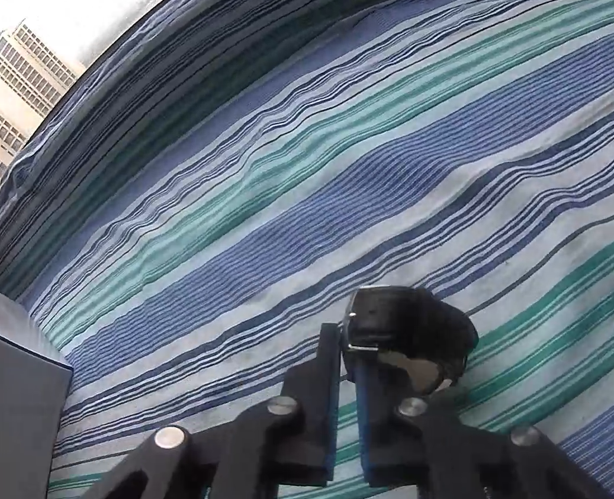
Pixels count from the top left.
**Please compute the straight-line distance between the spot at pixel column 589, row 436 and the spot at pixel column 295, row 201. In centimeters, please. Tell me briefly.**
approx 22.3cm

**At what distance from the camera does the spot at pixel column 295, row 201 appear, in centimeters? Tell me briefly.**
Roughly 25.1cm.

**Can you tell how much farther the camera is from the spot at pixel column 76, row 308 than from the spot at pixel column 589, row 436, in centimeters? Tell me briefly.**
Approximately 26.0cm.

